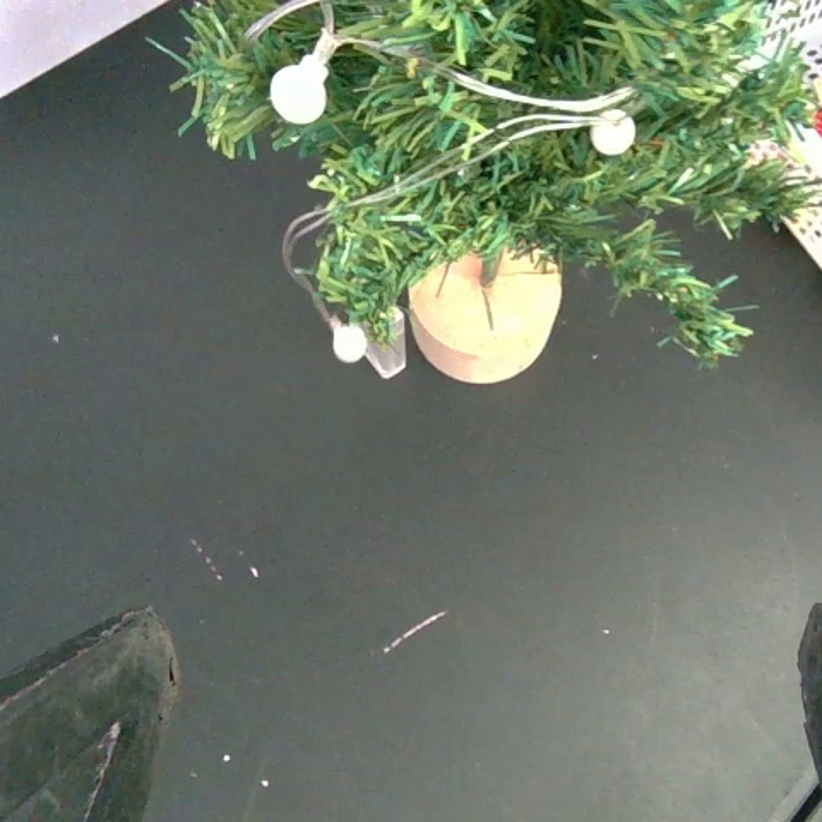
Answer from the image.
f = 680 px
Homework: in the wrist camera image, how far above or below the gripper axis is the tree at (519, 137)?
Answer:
Up: 5.8 cm.
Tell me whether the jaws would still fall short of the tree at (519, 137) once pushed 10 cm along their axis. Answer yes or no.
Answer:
Yes.
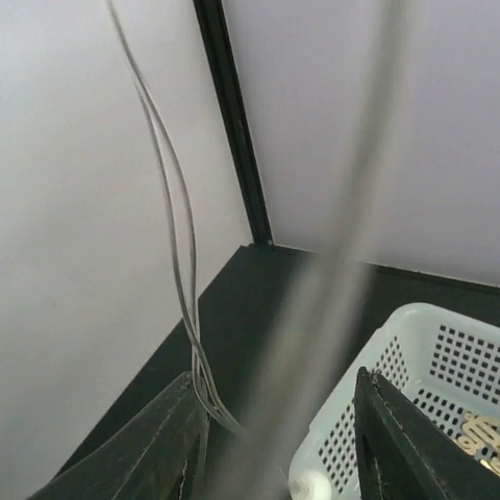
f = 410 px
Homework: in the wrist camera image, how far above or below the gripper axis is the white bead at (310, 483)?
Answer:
Down: 27.4 cm.
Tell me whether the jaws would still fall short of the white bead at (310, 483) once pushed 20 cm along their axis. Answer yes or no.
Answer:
No.
